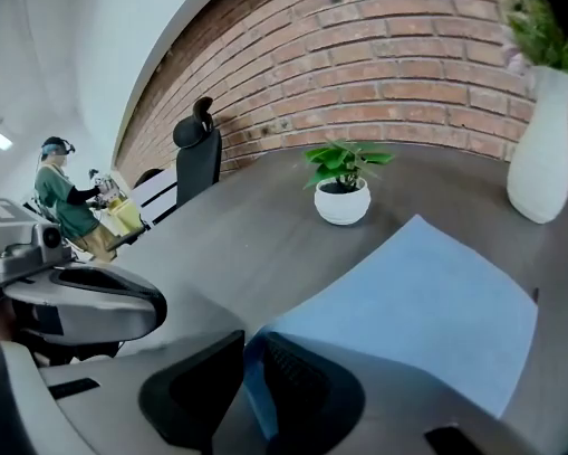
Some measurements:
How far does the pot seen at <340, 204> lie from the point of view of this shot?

roughly 17.0 centimeters

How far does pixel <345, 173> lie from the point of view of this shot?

roughly 14.8 centimeters

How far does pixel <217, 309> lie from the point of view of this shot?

roughly 13.6 centimeters

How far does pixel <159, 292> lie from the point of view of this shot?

roughly 8.8 centimeters

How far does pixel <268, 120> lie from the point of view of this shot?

roughly 60.8 centimeters

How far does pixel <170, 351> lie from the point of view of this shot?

roughly 10.4 centimeters

